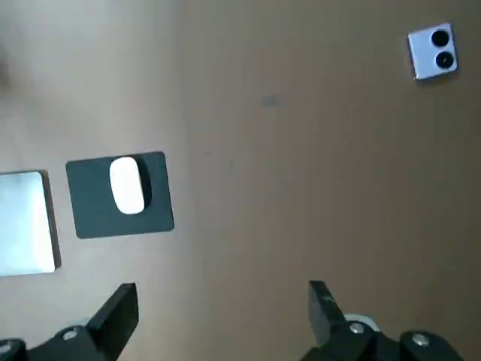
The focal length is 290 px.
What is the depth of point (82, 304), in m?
0.62
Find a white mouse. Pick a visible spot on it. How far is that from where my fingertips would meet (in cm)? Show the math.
Where the fingertips would meet: at (225, 283), depth ≈ 15.6 cm
White mouse: at (125, 183), depth ≈ 58.1 cm
Forward = object depth - fingertip depth = 58.1 - 15.6 = 42.5 cm
Right of the fingertips ≈ -22.3 cm
Down from the fingertips ≈ -5.0 cm
Total distance = √(forward² + right² + down²) = √(42.5² + (-22.3)² + (-5.0)²) = 48.3 cm
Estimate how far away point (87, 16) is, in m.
0.57
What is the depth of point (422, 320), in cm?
59.4
